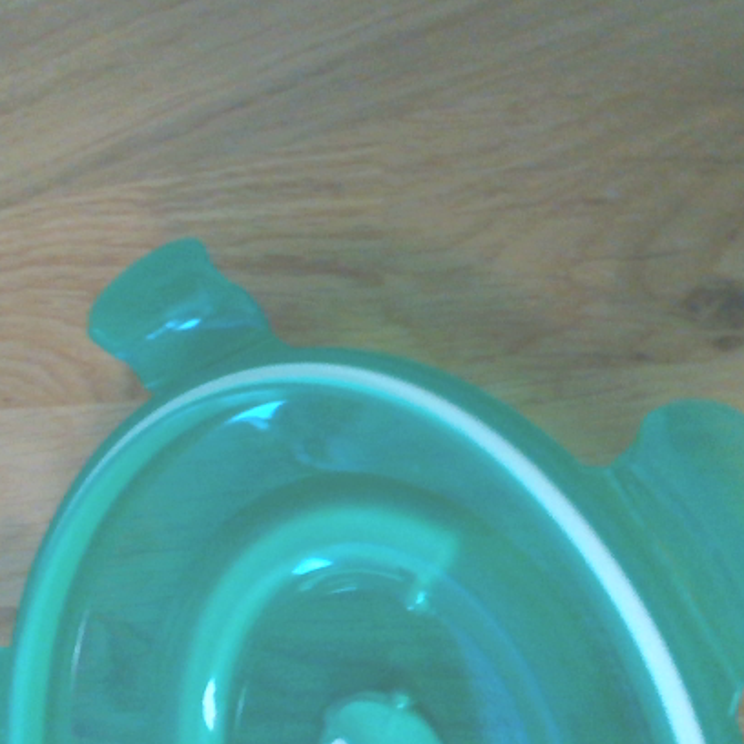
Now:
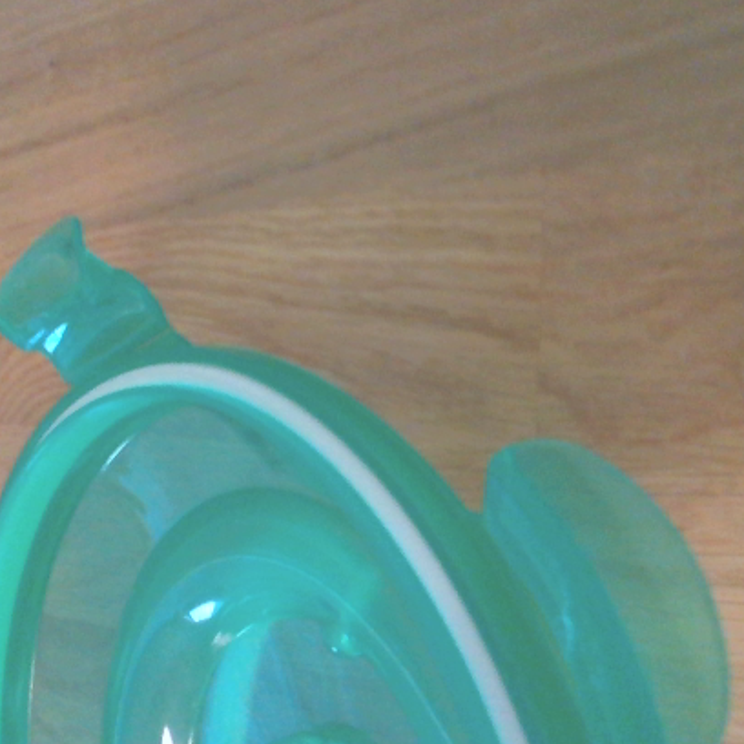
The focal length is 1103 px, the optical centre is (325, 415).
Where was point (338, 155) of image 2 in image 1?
[199, 123]
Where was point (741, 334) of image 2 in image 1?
[558, 249]
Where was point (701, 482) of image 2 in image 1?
[532, 391]
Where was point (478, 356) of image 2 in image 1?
[333, 297]
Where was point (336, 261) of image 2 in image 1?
[202, 223]
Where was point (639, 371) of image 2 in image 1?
[473, 294]
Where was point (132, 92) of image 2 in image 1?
[9, 83]
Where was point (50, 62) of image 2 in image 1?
out of view
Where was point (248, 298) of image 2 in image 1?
[123, 267]
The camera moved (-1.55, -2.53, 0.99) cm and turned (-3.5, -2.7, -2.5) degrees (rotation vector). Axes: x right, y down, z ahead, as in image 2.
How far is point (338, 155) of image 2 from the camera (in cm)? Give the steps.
In image 1: (199, 123)
Lens distortion: small
Without the rotation = (199, 123) rotated by (3.5, 2.7, 2.5) degrees = (264, 47)
Disparity in y = 47 - 155 = -108 px
Pixels from centre = 47 - 415 = -368 px
Depth = (focal length · move down - pixels from centre · move ahead) / disparity = (1103 · (-2.53) - (-368) · 0.99) / (-108) = (-2790.59 - (-364.32)) / (-108) = -2426.27 / (-108) = 22.5 cm
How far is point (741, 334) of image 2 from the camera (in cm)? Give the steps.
In image 1: (558, 249)
Lens distortion: small
Without the rotation = (558, 249) rotated by (3.5, 2.7, 2.5) degrees = (624, 189)
Disparity in y = 189 - 334 = -145 px
Pixels from centre = 189 - 415 = -226 px
Depth = (focal length · move down - pixels from centre · move ahead) / disparity = (1103 · (-2.53) - (-226) · 0.99) / (-145) = (-2790.59 - (-223.74)) / (-145) = -2566.85 / (-145) = 17.7 cm
